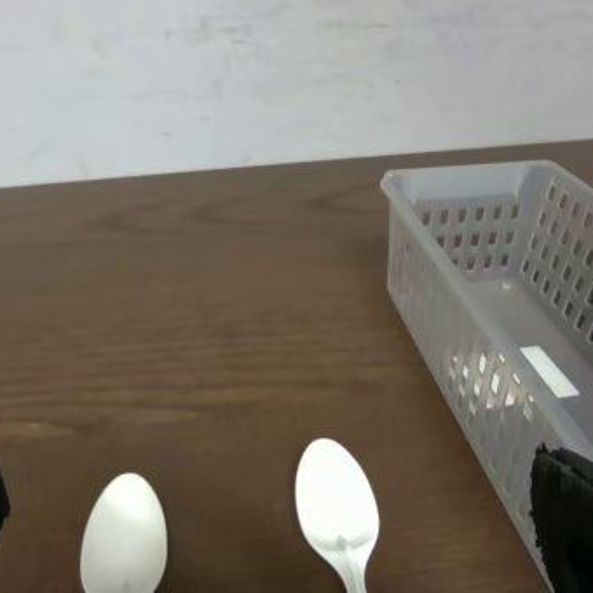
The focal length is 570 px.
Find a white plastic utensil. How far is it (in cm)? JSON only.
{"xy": [335, 503], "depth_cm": 26.4}
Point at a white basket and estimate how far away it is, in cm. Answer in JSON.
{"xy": [529, 267], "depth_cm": 41.2}
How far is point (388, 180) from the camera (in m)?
0.375
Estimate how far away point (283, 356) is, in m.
0.365
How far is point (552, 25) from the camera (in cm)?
58.1
